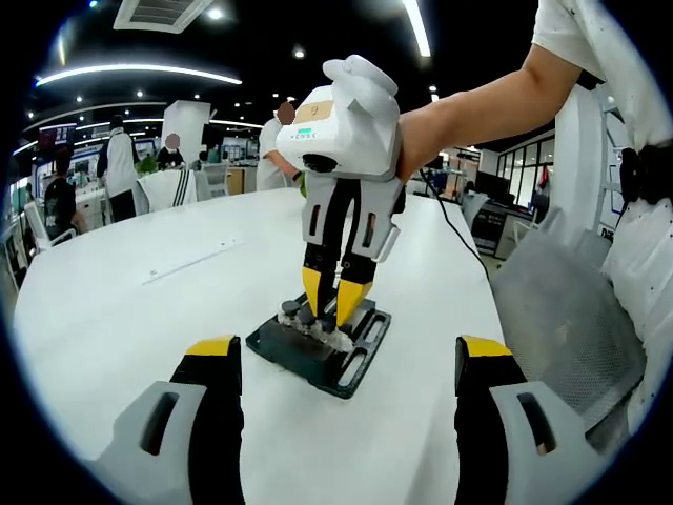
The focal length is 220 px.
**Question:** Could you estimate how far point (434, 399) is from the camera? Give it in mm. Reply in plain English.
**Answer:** Point (434, 399) appears at a camera distance of 178mm.

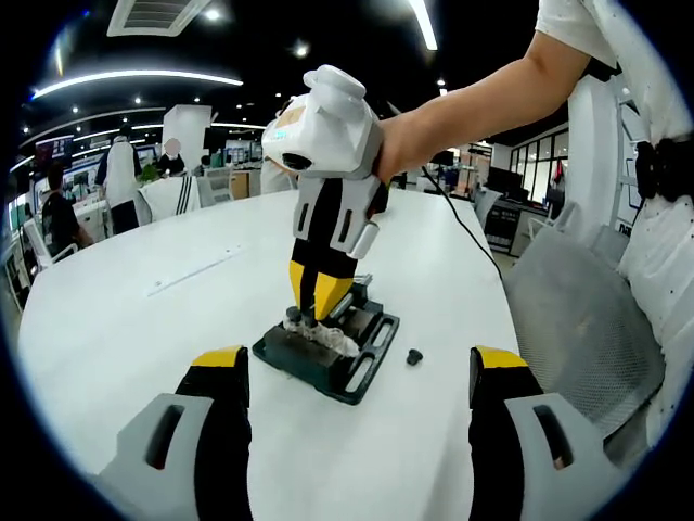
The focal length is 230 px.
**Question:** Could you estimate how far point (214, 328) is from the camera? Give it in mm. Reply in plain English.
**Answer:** Point (214, 328) appears at a camera distance of 262mm.

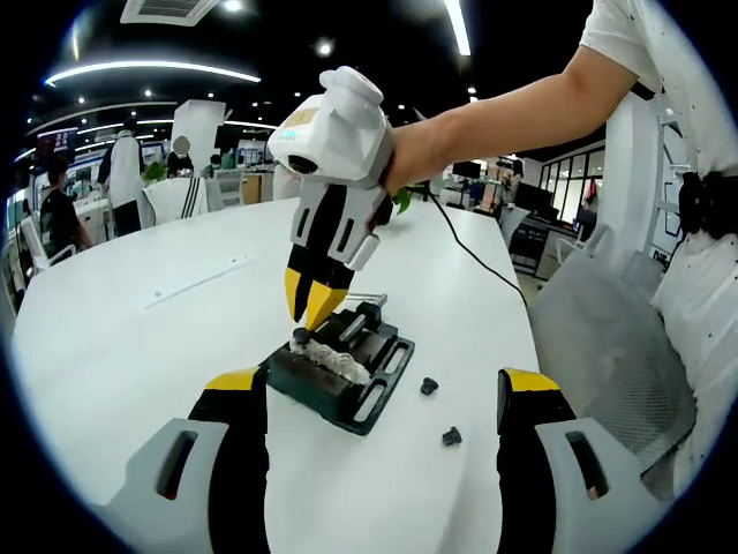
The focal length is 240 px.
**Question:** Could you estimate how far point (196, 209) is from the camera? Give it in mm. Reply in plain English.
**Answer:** Point (196, 209) appears at a camera distance of 847mm.

